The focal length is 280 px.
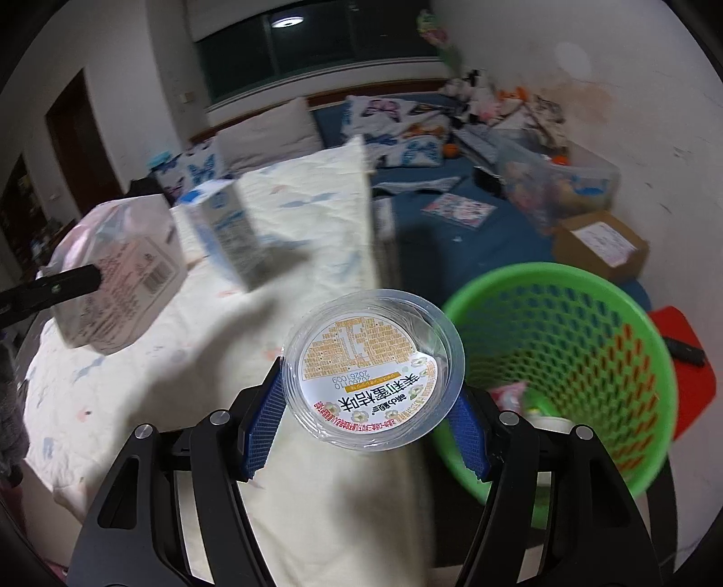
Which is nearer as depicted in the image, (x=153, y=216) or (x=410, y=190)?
(x=153, y=216)

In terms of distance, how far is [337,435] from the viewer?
8.3cm

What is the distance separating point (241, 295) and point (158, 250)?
107 mm

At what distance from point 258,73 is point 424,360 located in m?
2.654

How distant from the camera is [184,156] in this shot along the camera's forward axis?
53.01 inches

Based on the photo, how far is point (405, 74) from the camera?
168.6 cm

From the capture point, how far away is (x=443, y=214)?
86.4 cm

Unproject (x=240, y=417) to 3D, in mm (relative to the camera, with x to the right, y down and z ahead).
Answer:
(-39, 40, 74)

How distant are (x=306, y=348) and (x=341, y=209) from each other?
27.6 centimetres

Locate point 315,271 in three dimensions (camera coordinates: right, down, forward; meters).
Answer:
(-0.047, -0.019, 0.266)

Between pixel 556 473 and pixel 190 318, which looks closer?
pixel 556 473

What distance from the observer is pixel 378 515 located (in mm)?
112

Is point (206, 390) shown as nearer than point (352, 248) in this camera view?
Yes

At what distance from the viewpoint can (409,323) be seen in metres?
0.107

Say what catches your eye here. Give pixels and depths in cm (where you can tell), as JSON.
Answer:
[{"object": "clear cup", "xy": [374, 375]}, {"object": "cardboard box", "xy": [601, 246], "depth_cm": 55.2}]

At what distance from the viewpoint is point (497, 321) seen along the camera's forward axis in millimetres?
297

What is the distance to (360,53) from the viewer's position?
5.442 feet

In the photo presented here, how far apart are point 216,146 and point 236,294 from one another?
1.612 meters
